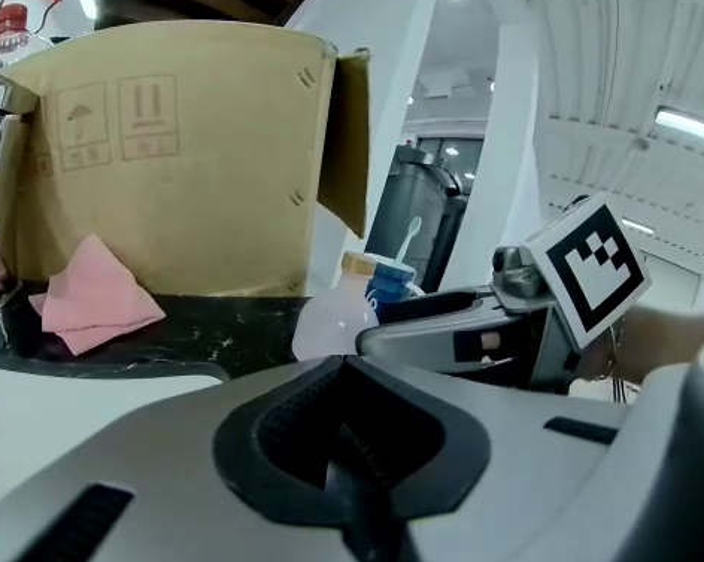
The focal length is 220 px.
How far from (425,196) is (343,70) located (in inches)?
31.04

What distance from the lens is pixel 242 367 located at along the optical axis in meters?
0.167

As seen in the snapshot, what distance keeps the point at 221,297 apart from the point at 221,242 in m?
0.073

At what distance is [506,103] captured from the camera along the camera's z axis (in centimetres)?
94.0

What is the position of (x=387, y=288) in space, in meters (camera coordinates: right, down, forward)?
(0.042, 0.009, 0.273)

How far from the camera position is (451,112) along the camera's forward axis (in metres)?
3.753

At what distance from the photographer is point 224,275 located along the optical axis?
0.238 metres

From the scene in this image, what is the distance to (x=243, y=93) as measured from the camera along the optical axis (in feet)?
0.455

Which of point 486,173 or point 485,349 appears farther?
point 486,173

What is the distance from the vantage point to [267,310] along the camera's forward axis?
0.261 meters

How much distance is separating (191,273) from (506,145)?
1498mm

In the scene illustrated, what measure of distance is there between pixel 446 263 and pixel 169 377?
1.448m

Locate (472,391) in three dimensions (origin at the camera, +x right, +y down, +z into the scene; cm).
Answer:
(4.2, 4.0, 7.2)

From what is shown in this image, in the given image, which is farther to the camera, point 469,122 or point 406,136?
point 406,136

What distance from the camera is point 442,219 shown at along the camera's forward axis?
1.400 meters

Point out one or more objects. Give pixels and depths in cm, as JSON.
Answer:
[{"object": "bottle", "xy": [330, 316], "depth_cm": 18.8}]

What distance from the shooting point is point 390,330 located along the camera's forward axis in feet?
0.467

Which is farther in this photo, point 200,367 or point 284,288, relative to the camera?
point 284,288
